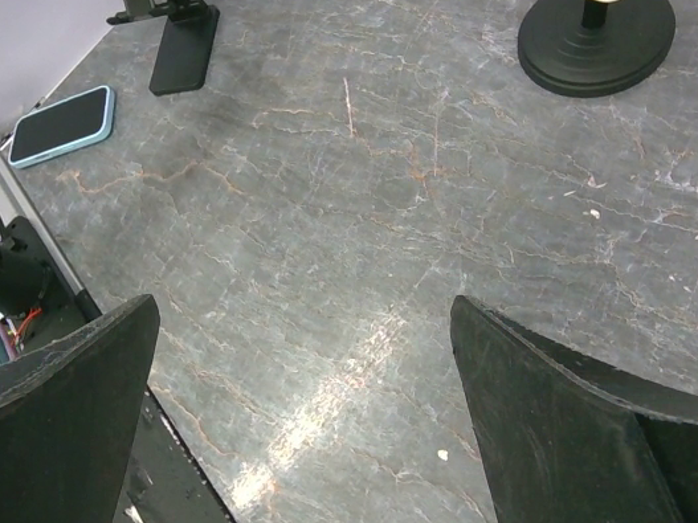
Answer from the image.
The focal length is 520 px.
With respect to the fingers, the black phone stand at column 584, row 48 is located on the right.
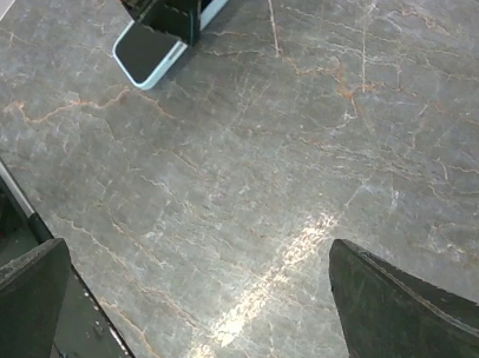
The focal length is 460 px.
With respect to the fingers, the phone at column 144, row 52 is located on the left.
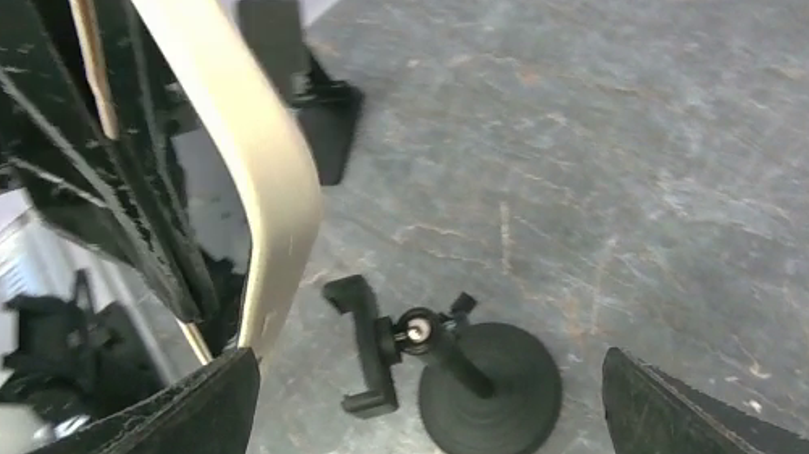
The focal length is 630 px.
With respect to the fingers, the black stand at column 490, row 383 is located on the right.
